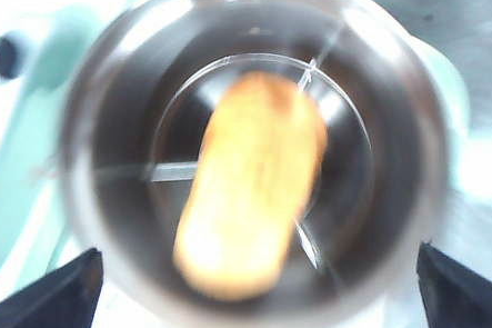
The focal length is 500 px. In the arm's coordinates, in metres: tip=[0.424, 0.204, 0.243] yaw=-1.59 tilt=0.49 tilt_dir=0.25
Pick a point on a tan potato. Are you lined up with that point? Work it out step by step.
Tan potato: at (248, 186)
Going straight down, the gripper lands at: (287, 236)
Gap right in the picture ≈ -0.014 m
Gap up in the picture ≈ 0.020 m
Picture right, in the arm's axes = (cos(yaw), sin(yaw)) = (cos(-1.59), sin(-1.59)) = (-0.019, -1.000)
Picture up, in the arm's axes = (-sin(yaw), cos(yaw)) = (1.000, -0.019)
Move = gap right · picture right + gap up · picture up = -0.014 · (-0.019, -1.000) + 0.020 · (1.000, -0.019) = (0.020, 0.014) m
Target = tip + move = (0.424, 0.204) + (0.020, 0.014) = (0.444, 0.218) m
Distance to move = √(0.020² + 0.014²) = 0.024 m
Lined up (within 0.02 m)? 0.024 ≥ 0.02, so no
